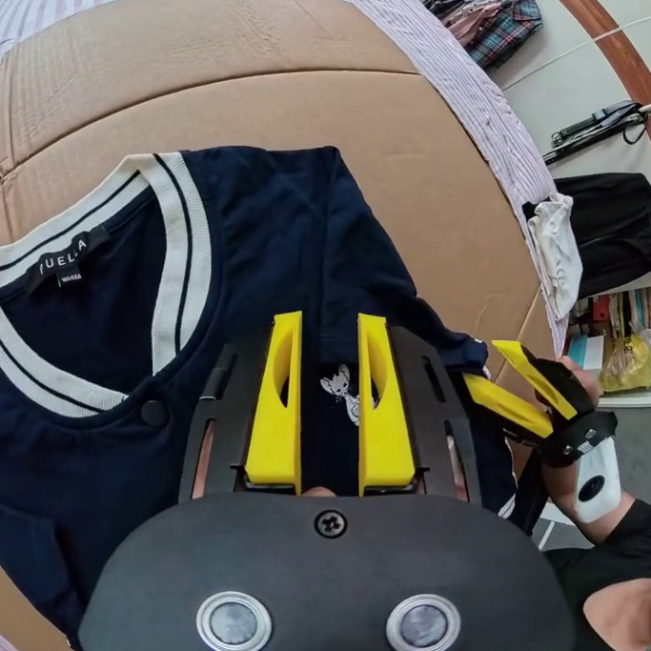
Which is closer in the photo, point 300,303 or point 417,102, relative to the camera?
point 300,303

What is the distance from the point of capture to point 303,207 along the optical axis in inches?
10.04

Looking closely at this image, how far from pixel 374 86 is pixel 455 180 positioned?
0.220 metres

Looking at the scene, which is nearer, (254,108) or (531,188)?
(254,108)

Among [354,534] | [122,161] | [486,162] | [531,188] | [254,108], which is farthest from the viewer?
[531,188]

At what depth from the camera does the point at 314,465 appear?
0.231 meters

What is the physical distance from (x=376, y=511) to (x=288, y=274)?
0.704ft

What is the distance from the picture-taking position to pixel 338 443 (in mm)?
247

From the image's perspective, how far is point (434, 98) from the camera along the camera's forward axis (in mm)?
427

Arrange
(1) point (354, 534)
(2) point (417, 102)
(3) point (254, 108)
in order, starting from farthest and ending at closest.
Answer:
(2) point (417, 102), (3) point (254, 108), (1) point (354, 534)

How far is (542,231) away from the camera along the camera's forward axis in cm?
58.8

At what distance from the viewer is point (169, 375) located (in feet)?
0.603

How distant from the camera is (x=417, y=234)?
1.115 feet

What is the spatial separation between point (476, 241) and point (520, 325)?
0.698 ft

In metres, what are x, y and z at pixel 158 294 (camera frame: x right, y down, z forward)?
(-0.131, -0.024, 0.186)

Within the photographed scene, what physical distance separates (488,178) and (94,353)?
70.6cm

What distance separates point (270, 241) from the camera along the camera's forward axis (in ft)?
0.774

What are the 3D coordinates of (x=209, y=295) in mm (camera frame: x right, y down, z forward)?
(-94, -24, 205)

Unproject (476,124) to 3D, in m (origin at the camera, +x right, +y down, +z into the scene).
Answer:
(0.434, -0.568, 0.561)

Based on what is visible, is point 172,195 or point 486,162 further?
point 486,162

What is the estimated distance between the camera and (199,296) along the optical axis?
201mm

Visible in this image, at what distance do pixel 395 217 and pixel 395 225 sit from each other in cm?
1.2

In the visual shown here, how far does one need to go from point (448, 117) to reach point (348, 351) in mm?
562
